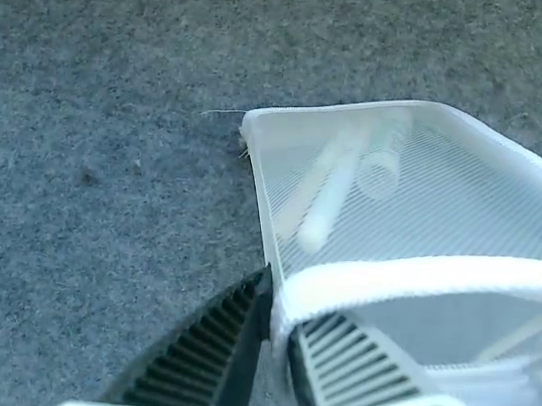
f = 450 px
- What's the camera's distance to the spot at pixel (x=312, y=366)?
- Approx. 90 millimetres
- What distance separates the spot at pixel (x=400, y=385) from the camera?
- Approx. 80 millimetres
- What's the as-the-crow-flies distance from the spot at pixel (x=134, y=285) to the spot at pixel (x=333, y=77)?
- Approx. 187 millimetres
- What depth does the camera see the spot at pixel (x=333, y=77) at?
- Approx. 309 millimetres
- For the log: distance between the spot at pixel (x=312, y=366) and the spot at pixel (x=100, y=271)?
- Approx. 227 millimetres
- Pick the nearer of the spot at pixel (x=185, y=139) and the spot at pixel (x=305, y=356).
- The spot at pixel (x=305, y=356)
